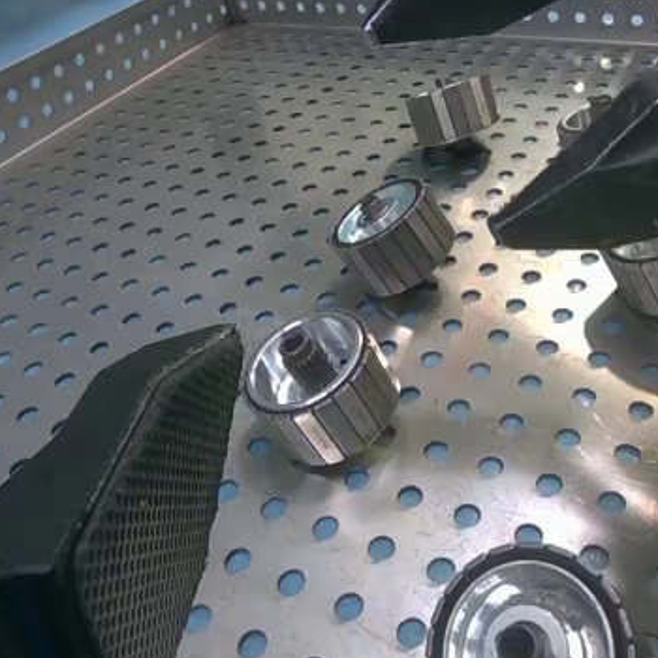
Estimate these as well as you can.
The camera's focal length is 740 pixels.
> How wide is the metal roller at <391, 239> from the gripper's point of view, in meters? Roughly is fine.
Around 0.03 m across.
